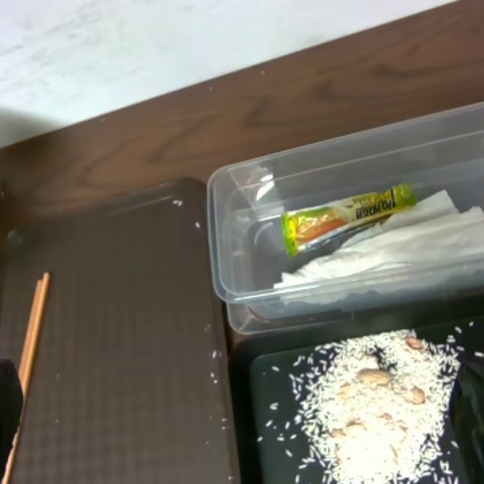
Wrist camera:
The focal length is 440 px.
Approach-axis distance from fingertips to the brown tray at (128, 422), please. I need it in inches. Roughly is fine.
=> It's 10in.
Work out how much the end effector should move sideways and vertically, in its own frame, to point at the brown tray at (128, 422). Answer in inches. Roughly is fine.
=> The sideways and vertical offset from the gripper's axis to the brown tray at (128, 422) is 4in to the left and 11in down.
